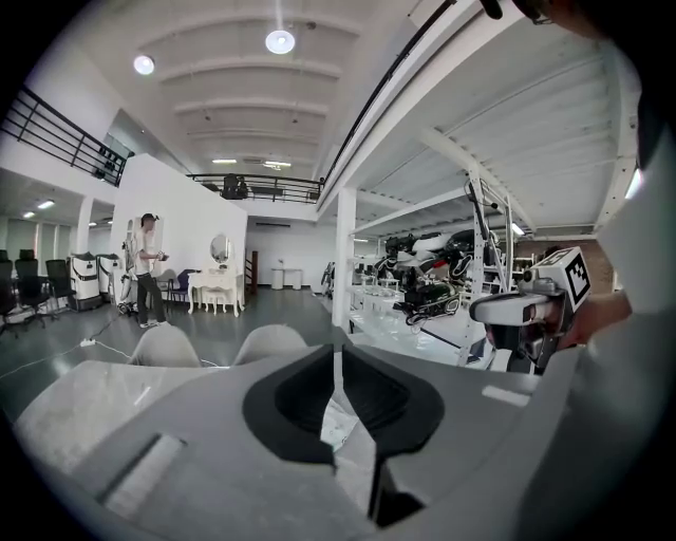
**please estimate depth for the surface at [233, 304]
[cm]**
280

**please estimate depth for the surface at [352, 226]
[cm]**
278

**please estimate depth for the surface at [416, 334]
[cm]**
175

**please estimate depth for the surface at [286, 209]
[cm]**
475

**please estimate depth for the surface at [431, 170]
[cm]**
225

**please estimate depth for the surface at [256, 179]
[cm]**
483

